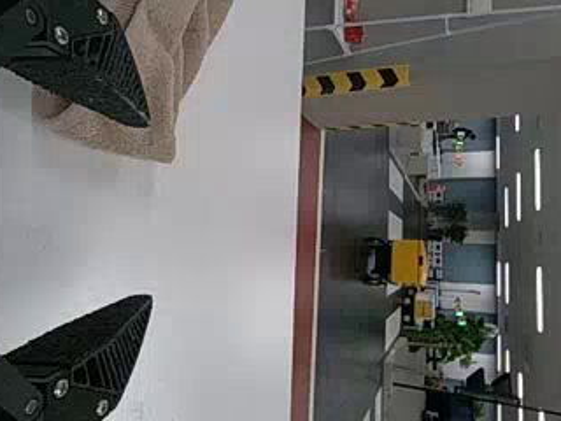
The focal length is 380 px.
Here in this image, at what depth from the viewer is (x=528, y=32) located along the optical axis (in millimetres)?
1837

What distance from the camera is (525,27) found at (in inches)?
72.66

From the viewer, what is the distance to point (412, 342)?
25.845 feet

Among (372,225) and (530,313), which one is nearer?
(372,225)

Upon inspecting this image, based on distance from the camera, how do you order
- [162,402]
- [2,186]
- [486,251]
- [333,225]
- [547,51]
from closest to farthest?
[2,186] → [162,402] → [547,51] → [333,225] → [486,251]

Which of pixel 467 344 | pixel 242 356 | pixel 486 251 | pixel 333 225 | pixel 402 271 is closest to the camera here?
pixel 242 356

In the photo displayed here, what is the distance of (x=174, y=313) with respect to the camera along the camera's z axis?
35.9 cm

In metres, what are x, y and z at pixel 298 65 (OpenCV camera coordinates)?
(0.031, -0.237, 0.621)

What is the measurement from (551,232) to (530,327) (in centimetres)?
277.8

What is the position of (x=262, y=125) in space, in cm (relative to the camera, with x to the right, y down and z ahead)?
(-2.4, -11.4, 51.1)

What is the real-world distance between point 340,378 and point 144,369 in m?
3.90

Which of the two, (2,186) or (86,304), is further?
(86,304)

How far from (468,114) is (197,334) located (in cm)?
269.0

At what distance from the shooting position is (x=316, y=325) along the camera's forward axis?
3158 mm

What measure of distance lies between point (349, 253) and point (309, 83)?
2307 millimetres

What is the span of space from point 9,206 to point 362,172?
4645 mm

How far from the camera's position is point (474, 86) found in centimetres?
214.0

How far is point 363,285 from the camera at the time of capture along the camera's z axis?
4.80 meters

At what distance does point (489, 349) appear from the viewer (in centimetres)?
1122.4

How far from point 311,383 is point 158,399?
298.4 centimetres

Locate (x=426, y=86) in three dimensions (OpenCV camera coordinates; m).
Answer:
(0.856, -0.722, 2.175)

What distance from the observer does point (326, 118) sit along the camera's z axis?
2.82 m
